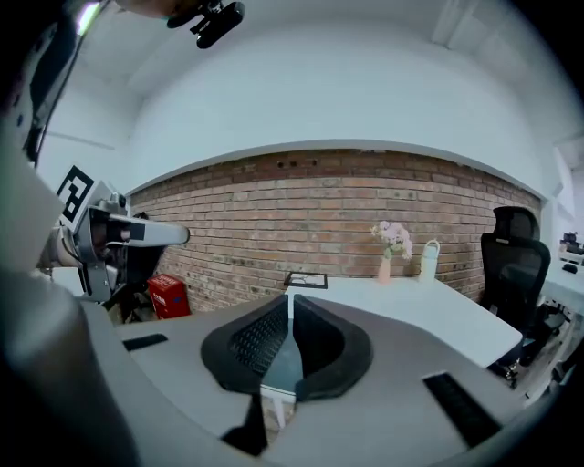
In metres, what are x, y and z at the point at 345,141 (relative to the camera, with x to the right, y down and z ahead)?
(0.243, -0.409, 0.557)

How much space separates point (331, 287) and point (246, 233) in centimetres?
56.0

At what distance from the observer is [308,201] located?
0.722m

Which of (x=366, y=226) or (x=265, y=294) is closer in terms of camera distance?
(x=366, y=226)

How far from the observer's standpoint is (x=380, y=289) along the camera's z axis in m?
0.530

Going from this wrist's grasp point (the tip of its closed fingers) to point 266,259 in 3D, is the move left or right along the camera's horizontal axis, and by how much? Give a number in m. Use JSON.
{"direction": "left", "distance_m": 0.145}

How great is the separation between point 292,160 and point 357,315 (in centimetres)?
79.2

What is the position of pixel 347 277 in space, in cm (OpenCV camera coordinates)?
(29.2, 26.0, 69.5)

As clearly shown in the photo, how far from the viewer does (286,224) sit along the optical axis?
75.2cm

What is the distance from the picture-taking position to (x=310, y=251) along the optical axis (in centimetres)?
73.2

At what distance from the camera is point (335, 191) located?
2.265 feet

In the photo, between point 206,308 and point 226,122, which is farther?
point 206,308

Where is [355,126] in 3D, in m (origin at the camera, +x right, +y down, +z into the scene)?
(0.289, -0.479, 0.520)

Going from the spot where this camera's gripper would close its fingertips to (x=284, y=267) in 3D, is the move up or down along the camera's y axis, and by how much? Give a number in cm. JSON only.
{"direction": "down", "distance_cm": 16.4}

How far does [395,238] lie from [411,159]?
51.0 centimetres

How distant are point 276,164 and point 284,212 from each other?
287 millimetres

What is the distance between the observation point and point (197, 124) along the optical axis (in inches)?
27.34

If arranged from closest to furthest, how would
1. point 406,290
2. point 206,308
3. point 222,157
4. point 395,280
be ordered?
point 406,290 < point 395,280 < point 222,157 < point 206,308

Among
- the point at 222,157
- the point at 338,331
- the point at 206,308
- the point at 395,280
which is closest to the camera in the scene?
the point at 338,331

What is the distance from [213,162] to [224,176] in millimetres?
114

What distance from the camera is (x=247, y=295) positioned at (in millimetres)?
831

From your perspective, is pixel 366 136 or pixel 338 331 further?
pixel 366 136

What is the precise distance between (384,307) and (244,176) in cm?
95.7

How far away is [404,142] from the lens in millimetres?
476

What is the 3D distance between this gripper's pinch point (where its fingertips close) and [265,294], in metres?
0.797

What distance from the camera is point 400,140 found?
1.572 ft

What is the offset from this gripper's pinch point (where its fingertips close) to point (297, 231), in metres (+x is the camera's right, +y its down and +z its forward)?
(0.034, -0.044, 0.635)
